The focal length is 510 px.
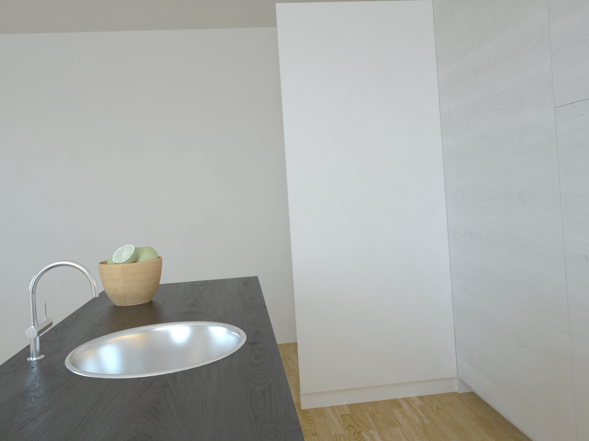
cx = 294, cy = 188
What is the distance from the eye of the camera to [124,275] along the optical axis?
1.61 m

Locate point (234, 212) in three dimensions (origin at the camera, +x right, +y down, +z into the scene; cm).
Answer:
(-51, 21, 429)

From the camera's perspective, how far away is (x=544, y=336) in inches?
85.4

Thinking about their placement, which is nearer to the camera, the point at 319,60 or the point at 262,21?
the point at 319,60

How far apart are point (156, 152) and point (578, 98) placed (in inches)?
127

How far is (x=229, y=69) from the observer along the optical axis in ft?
14.1

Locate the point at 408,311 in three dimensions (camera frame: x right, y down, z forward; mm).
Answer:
(686, 741, 3061)

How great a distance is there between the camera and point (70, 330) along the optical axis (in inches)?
54.1

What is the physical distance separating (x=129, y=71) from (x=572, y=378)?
3.72 m

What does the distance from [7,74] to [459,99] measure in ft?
11.5

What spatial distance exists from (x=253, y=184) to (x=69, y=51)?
1.85 meters

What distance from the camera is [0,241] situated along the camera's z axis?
13.4 feet

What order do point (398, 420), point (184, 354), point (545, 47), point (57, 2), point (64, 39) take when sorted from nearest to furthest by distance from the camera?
point (184, 354) < point (545, 47) < point (398, 420) < point (57, 2) < point (64, 39)

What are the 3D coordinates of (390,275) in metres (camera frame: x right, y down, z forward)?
(0.57, 0.52, 3.05)

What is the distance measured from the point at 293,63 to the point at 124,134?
73.2 inches

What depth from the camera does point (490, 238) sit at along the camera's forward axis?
2583 millimetres

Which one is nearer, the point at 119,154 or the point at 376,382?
the point at 376,382

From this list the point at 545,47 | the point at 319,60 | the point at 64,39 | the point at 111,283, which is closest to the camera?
the point at 111,283

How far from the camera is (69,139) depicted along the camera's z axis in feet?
13.6

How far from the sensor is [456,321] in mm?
3050

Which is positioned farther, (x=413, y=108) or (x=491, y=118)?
(x=413, y=108)

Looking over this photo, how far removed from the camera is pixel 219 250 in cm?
427

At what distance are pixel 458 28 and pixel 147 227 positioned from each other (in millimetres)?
2819
